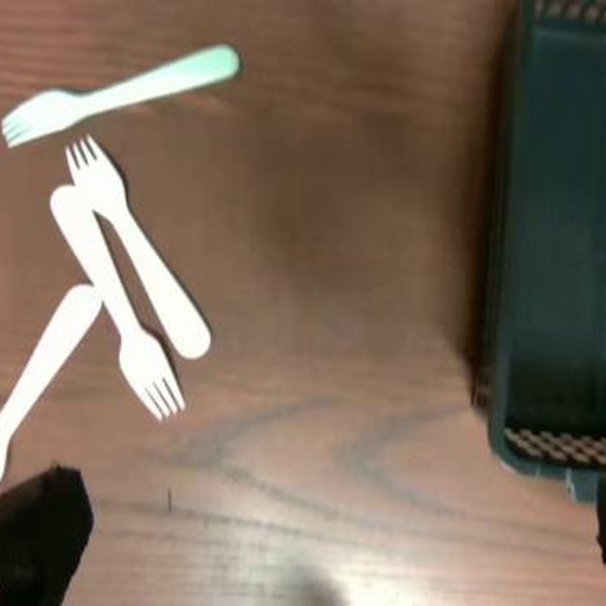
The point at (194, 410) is 0.0 in above the table.
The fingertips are 9.8 in off the table.
